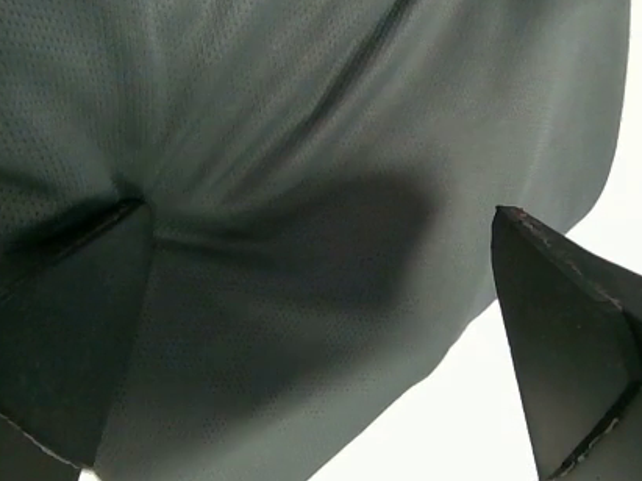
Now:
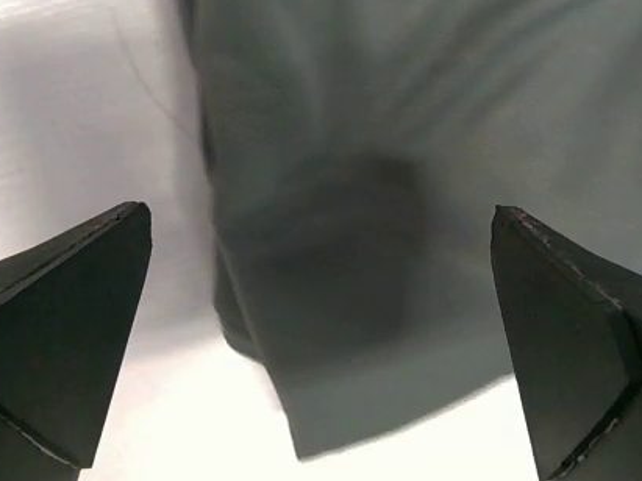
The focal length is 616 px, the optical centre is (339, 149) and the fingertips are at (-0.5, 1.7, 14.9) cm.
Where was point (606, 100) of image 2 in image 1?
[437, 87]
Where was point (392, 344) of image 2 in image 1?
[254, 411]
